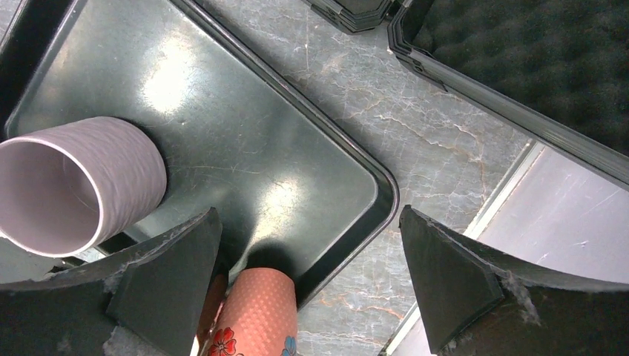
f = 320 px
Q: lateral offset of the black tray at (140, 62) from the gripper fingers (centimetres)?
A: For the black tray at (140, 62): 15.0cm left.
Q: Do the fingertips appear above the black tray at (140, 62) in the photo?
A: No.
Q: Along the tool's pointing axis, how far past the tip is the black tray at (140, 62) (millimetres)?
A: Something like 174mm.
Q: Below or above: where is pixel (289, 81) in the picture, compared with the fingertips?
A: In the picture, pixel (289, 81) is above the fingertips.
